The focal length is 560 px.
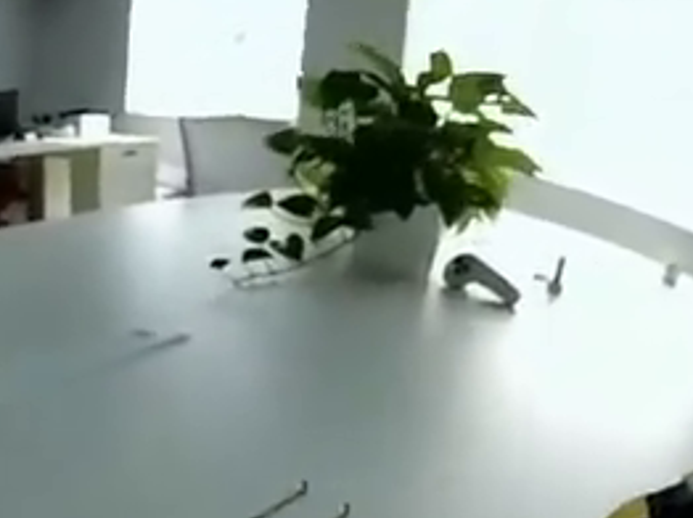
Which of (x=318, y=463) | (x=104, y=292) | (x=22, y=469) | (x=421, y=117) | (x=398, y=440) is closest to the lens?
(x=22, y=469)

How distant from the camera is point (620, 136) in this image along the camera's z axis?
218.8 centimetres

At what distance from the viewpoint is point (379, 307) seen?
2.409ft

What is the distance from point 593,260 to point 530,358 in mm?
900

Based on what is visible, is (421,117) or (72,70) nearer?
(421,117)

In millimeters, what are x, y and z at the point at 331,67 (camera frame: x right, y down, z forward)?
(-38, -1029, 2887)

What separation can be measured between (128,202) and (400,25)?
1.837 m

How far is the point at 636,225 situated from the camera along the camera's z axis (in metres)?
2.167

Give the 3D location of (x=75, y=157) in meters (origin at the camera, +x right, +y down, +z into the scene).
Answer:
(-1.601, -0.697, 3.136)

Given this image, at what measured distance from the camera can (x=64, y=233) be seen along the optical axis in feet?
2.979

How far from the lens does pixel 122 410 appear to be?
15.94 inches

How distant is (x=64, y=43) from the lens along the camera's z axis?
446.3 centimetres

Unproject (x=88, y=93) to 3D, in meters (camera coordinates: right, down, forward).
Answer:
(-2.098, -1.536, 4.358)

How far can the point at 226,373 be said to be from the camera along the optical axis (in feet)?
1.620

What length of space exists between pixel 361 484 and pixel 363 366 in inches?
7.66

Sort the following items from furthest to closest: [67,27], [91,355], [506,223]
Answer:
[67,27] > [506,223] > [91,355]

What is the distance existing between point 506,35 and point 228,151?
4.937 ft

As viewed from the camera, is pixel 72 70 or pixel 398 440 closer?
pixel 398 440

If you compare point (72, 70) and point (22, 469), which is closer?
point (22, 469)

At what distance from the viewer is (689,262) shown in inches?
80.36

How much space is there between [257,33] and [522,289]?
2882 millimetres

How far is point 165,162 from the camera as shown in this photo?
3.861m

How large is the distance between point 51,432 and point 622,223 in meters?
2.338
